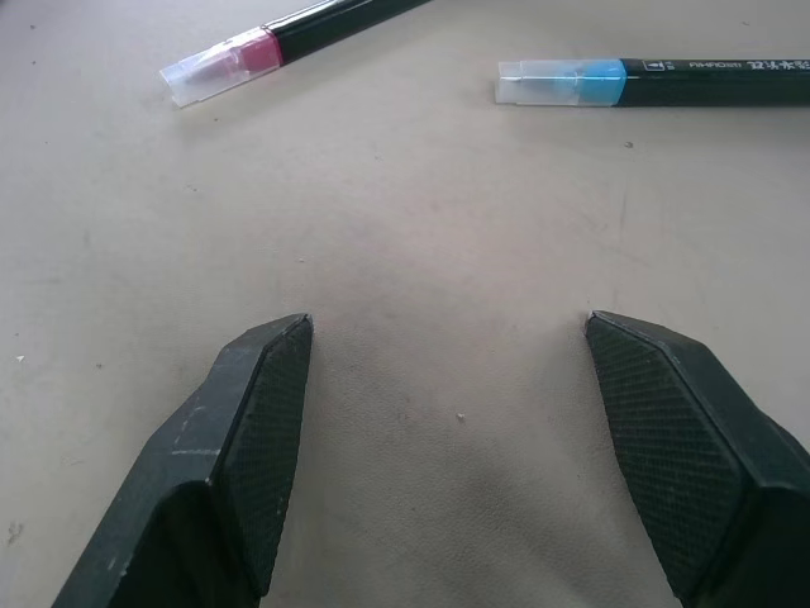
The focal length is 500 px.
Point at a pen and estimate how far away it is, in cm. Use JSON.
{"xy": [623, 82], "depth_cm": 13.1}
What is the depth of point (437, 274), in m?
0.11
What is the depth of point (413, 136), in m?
0.13
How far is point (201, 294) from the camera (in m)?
0.11
